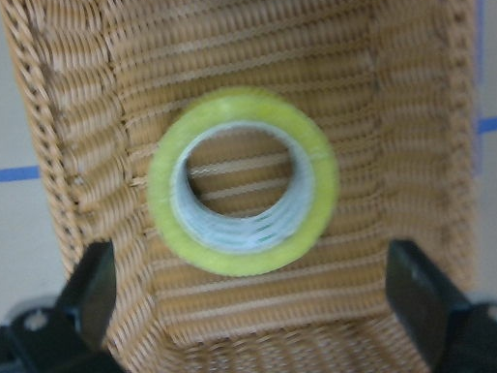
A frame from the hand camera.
* **the tape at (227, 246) offset from fingertips along pointing direction:** 10.8 cm.
* **the tape left/right from fingers:** Left by 0.8 cm.
